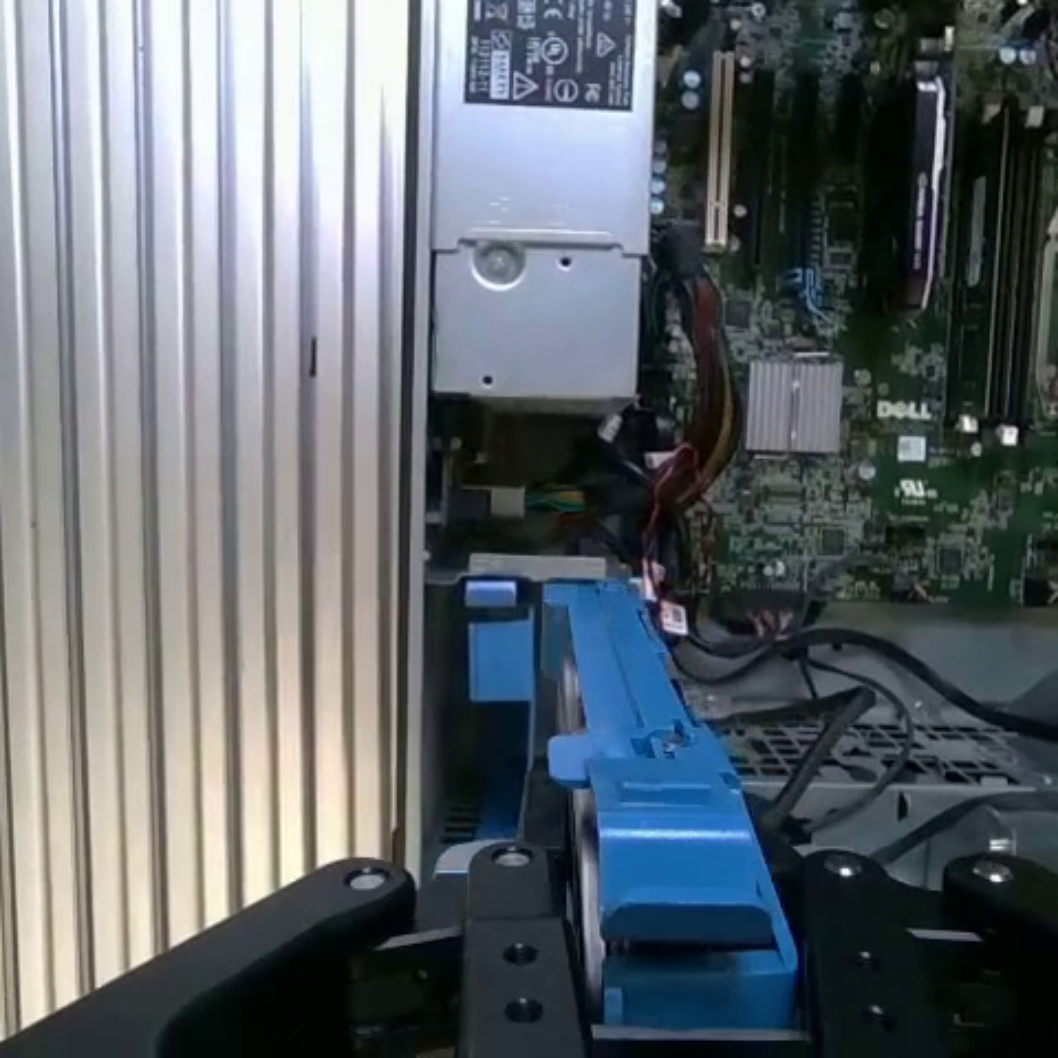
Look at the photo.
- To hold on to the motherboard at (979, 214) for as long as possible while panning, which way should the camera go, left or right?
= right
- Would a gripper starting at the left edge of the image have more or less risk of hitting the square silver chip at (792, 395) than one at the right edge?
= less
